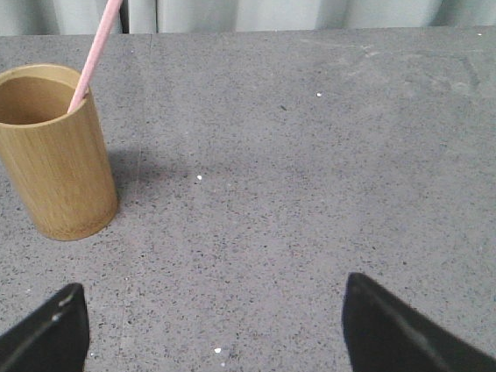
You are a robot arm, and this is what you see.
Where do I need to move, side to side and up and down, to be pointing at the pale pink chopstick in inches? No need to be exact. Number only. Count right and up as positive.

(-4, +1)

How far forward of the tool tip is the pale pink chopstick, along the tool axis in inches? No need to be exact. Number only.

8

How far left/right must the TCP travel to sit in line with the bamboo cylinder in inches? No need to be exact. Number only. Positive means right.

-5

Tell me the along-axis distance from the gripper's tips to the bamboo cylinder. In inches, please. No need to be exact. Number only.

8

